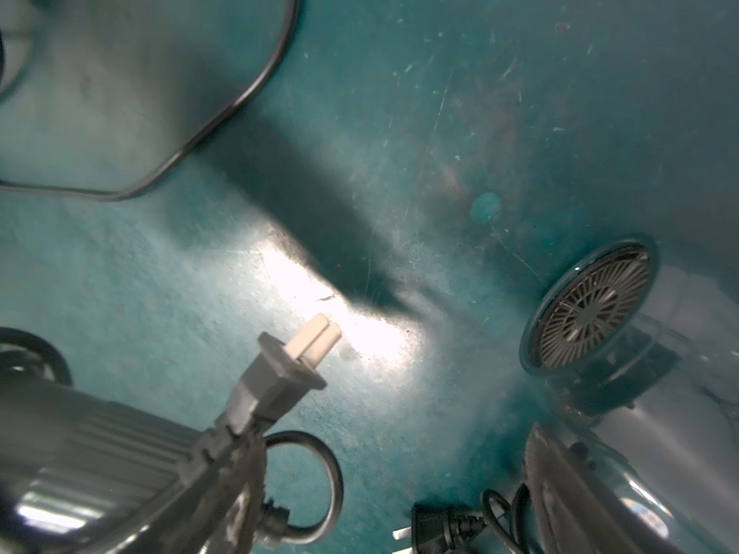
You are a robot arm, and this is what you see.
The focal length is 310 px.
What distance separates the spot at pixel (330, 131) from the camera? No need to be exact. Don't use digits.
One hundred sixty-three millimetres.
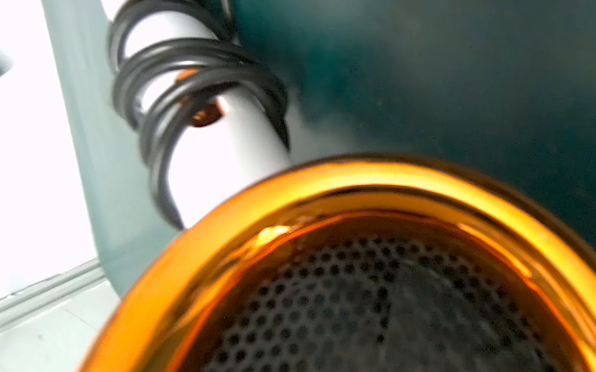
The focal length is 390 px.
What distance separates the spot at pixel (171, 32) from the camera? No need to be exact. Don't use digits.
One hundred forty-one millimetres.
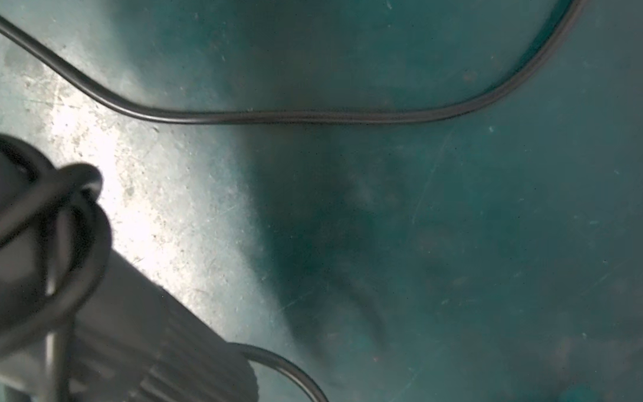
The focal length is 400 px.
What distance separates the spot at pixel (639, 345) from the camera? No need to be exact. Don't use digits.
One hundred eighty-five millimetres.
